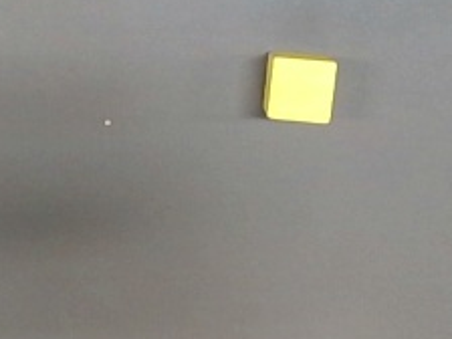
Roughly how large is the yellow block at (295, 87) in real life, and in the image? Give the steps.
True span ≈ 5.7 cm
Endpoints: (262, 85), (334, 91)
Apparent span = √((334 − 262)² + (91 − 85)²) = 72 px
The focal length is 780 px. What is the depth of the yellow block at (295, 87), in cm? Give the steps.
Distance from the camera = focal length × true span / apparent span = 780 × 5.7 / 72 = 61.8 cm
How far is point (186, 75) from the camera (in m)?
0.659
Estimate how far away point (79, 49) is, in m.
0.656
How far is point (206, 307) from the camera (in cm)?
71.0
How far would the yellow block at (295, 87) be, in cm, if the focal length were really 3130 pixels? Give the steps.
Distance from the camera = focal length × true span / apparent span = 3130 × 5.7 / 72 = 247.8 cm
